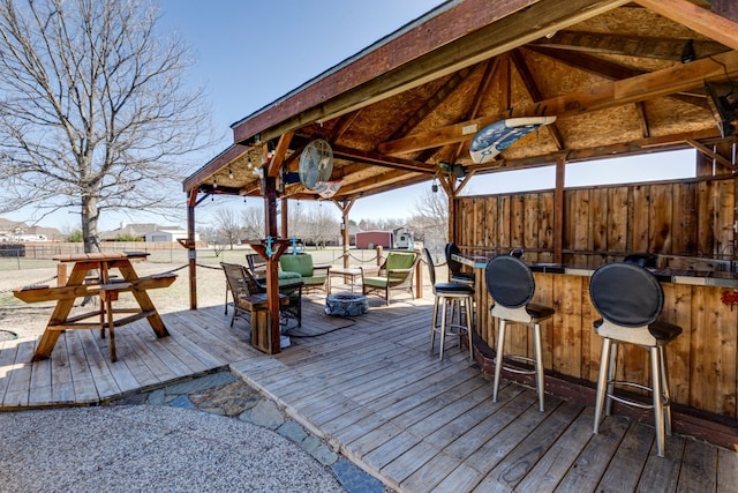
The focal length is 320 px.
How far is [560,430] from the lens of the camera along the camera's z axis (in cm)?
209

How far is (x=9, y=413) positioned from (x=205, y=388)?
1371 millimetres

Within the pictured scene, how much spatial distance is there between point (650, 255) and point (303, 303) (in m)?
5.20

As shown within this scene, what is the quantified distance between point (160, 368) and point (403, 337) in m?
2.63

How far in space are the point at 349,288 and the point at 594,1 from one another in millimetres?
7122

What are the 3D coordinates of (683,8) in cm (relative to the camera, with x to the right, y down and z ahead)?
(110, -83, 113)

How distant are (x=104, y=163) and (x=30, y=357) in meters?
4.07

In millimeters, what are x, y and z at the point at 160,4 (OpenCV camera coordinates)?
(-4152, -4831, 6406)

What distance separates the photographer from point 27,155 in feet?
18.1

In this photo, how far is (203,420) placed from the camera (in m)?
2.37

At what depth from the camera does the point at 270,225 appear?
12.2ft

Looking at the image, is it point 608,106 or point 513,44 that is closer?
point 513,44

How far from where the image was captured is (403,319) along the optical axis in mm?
4918

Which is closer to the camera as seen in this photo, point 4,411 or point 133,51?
point 4,411

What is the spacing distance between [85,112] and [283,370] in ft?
21.9

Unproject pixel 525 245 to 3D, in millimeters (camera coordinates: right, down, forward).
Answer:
(2285, -17, 4695)

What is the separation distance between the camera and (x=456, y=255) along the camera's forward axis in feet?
12.4

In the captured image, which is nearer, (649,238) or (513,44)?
(513,44)

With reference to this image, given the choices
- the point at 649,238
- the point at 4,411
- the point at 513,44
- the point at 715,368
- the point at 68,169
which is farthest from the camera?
the point at 68,169

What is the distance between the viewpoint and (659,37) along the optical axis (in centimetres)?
248

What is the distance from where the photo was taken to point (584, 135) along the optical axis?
15.5ft

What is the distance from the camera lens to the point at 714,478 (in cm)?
167

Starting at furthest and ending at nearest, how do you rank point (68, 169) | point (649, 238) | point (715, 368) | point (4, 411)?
1. point (68, 169)
2. point (649, 238)
3. point (4, 411)
4. point (715, 368)
